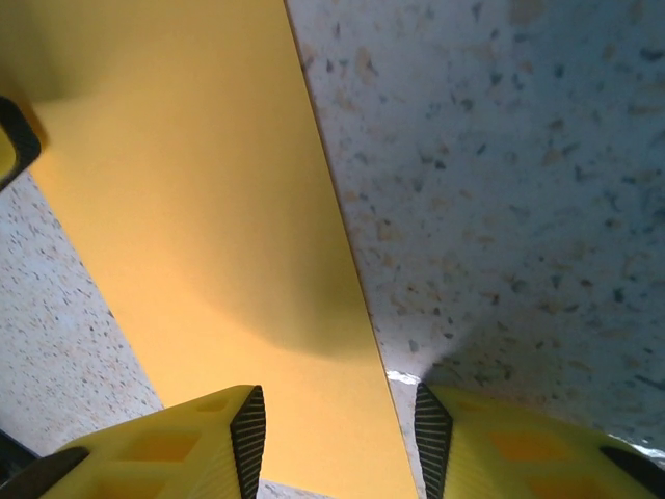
Prompt: Who's closer to the camera, the paper seen at (x=197, y=208) or pixel (x=388, y=21)?
Response: That would be pixel (x=388, y=21).

Prompt: How far off is pixel (x=422, y=289) from whoever took this picture? No need to be exact.
Response: The depth is 3 in.

Prompt: Which one is less deep in the scene, pixel (x=256, y=23) or pixel (x=174, y=371)?
Response: The closer one is pixel (x=256, y=23).

Prompt: What is the distance between the camera and pixel (x=235, y=105)? No need to be exact.
Response: About 3 in.

Prompt: I need to know: is pixel (x=603, y=427) over 6 in from the camera?
Response: no

Prompt: In this photo, does pixel (x=322, y=187) lie less than 2 in from the point the shot was taken from?
Response: no

Prompt: From the paper seen at (x=197, y=208), how far is pixel (x=256, y=23)? No need to be exact.
Response: About 2 in apart.

